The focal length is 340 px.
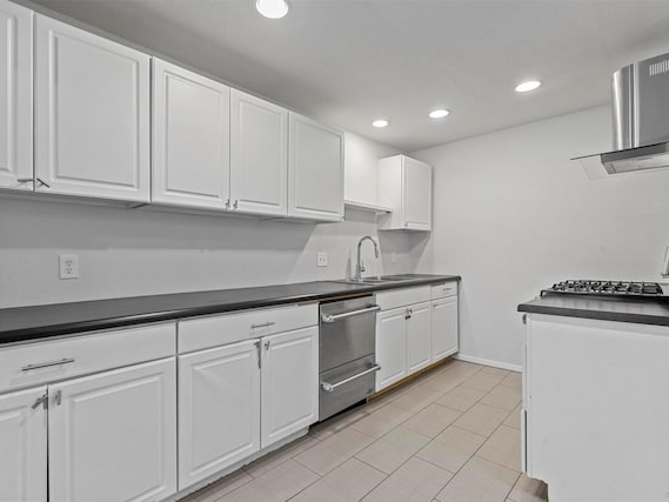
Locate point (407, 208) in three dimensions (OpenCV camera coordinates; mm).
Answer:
(745, -435, 3500)

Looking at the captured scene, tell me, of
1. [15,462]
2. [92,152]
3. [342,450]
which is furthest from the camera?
[342,450]

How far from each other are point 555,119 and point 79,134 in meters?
3.57

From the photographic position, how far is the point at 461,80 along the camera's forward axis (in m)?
2.42

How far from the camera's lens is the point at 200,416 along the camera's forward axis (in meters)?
1.56

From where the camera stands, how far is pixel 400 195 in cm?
347

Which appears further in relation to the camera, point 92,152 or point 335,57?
point 335,57

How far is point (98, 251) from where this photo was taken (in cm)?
174

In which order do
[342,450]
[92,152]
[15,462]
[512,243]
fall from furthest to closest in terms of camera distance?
[512,243] → [342,450] → [92,152] → [15,462]

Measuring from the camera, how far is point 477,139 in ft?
11.7

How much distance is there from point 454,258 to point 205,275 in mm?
2658

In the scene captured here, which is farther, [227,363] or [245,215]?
[245,215]

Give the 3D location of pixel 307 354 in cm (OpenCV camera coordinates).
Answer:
(-17, 63, 206)

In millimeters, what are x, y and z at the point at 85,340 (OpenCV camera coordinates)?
(-932, 334, 1232)

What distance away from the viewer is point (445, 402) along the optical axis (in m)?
2.68

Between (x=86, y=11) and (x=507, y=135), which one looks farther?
(x=507, y=135)

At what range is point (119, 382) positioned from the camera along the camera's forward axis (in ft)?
4.32

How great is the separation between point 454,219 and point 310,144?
6.53ft

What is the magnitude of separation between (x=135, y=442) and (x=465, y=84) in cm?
288

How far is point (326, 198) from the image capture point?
2.59m

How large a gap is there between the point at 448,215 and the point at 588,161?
1.69 m

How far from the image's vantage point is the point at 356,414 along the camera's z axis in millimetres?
2473

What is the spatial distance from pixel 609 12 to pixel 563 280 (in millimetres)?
2078
